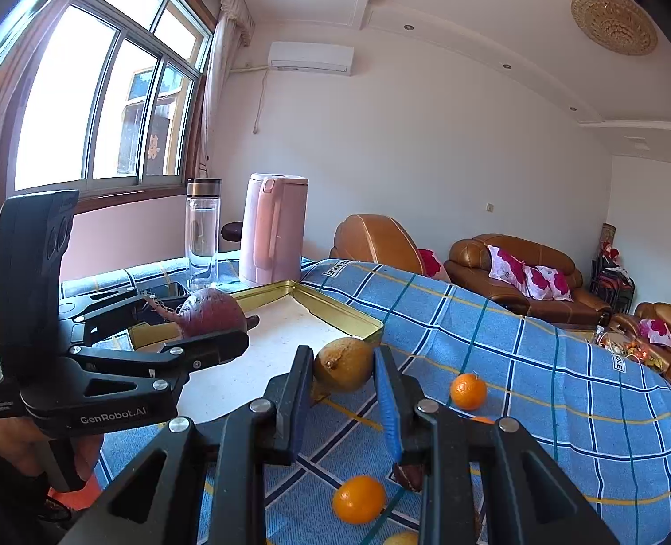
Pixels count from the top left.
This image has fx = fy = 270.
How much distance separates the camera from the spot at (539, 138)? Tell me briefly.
It's roughly 7.6ft from the lens.
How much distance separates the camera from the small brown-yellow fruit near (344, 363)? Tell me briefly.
It's roughly 0.4ft from the lens.
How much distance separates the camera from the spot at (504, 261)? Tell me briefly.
It's roughly 7.1ft from the lens.
